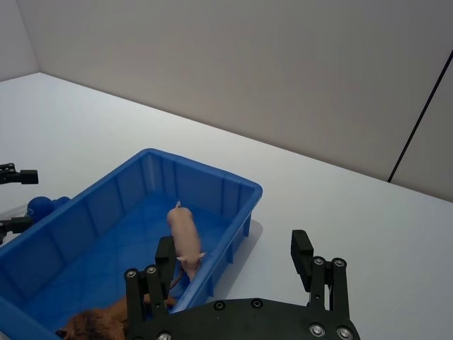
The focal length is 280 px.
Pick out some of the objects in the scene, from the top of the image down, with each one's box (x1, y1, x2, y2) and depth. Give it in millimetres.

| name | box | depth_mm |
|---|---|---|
| blue plastic bin | [0, 149, 262, 339] | 315 |
| blue round object | [26, 196, 70, 223] | 333 |
| pink toy pig | [167, 201, 205, 281] | 286 |
| brown toy lion | [55, 295, 176, 340] | 242 |

